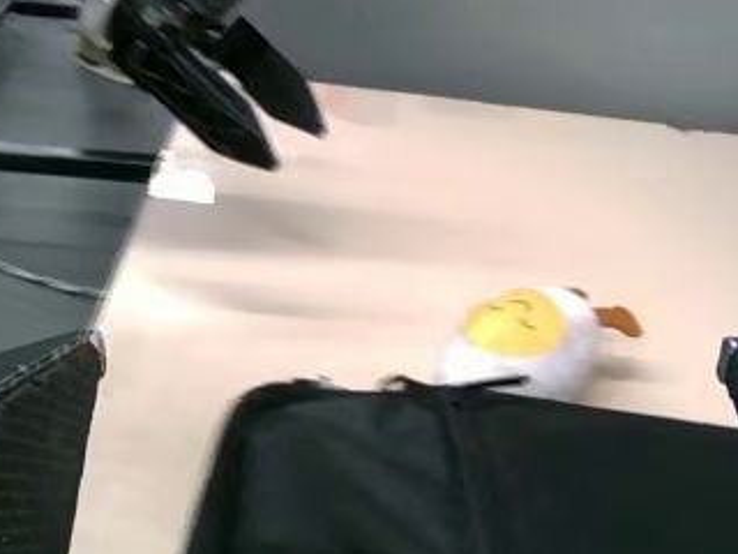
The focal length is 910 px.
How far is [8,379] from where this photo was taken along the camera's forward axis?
7.9 cm

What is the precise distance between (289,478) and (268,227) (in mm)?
211

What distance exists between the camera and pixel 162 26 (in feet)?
1.28

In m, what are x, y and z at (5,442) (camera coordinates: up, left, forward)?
(-0.014, 0.030, 0.074)

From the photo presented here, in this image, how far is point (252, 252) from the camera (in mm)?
486

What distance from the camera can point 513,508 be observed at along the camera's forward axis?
12.64 inches

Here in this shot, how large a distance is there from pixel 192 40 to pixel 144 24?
0.03m

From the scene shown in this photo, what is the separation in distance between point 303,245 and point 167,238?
7.4cm

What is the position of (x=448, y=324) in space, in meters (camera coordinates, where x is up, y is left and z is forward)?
(-0.024, -0.040, 0.465)

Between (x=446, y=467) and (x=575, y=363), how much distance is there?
10.0cm

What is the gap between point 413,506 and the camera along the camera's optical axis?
0.32 meters

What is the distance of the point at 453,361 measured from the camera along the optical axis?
41.1 centimetres

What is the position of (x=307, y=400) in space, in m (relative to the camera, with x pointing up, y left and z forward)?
(-0.049, 0.025, 0.363)

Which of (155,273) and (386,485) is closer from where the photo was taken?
(386,485)

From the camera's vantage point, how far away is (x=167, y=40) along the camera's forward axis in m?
0.39

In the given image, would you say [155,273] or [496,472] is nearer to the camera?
[496,472]

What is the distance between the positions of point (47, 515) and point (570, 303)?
35.8 cm

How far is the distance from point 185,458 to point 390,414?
3.41 inches

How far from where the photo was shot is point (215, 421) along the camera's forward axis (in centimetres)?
38.6

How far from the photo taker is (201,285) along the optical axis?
455 millimetres
